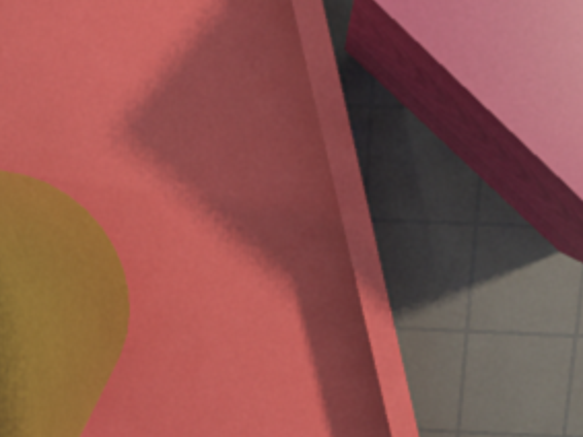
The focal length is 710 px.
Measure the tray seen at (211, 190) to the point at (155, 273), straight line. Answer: 1.9 cm.
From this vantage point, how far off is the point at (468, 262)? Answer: 13.4 cm.
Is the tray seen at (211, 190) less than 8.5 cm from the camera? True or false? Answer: False.
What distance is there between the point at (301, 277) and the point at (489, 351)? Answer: 3.9 cm.
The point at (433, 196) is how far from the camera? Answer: 13.3 cm.
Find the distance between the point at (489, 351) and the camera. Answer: 13.6 cm.
